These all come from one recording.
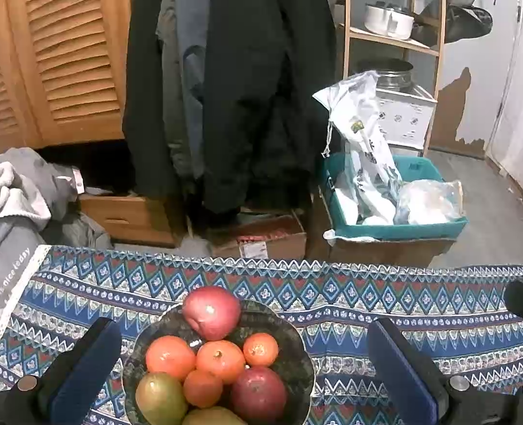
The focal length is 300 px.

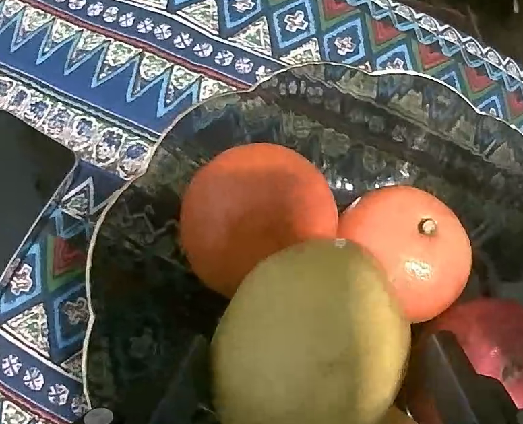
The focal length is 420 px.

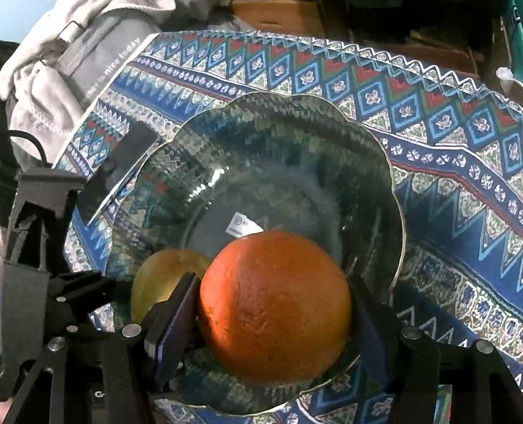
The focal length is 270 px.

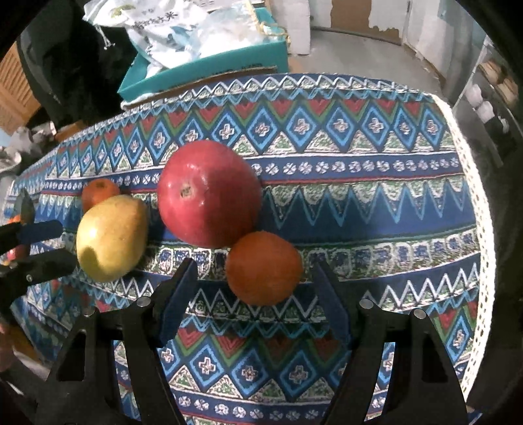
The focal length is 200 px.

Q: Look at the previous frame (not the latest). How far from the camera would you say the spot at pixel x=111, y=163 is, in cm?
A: approximately 33.9cm
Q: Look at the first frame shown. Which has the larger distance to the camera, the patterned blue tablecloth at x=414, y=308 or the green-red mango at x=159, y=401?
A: the patterned blue tablecloth
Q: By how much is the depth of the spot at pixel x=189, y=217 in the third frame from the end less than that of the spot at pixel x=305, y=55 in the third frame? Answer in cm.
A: 9.9cm
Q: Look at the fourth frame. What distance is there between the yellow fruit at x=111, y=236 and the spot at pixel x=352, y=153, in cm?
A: approximately 20.3cm
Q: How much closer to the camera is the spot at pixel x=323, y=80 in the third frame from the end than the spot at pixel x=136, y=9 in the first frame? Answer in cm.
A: 25.1cm
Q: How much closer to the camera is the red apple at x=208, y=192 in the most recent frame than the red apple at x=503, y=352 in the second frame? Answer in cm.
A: 2.8cm
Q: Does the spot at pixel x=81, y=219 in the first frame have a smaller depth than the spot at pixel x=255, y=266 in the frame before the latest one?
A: no
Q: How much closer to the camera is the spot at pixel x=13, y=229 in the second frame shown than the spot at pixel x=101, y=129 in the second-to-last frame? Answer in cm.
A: 20.0cm
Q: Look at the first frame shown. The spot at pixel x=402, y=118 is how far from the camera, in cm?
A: approximately 76.3cm
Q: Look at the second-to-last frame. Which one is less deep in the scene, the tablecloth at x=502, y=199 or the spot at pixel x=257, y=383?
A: the spot at pixel x=257, y=383
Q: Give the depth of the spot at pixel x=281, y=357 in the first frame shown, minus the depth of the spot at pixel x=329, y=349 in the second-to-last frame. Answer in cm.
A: 27.6cm
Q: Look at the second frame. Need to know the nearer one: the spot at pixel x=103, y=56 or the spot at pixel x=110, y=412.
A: the spot at pixel x=110, y=412
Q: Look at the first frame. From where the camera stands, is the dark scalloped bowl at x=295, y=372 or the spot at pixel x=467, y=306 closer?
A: the dark scalloped bowl at x=295, y=372
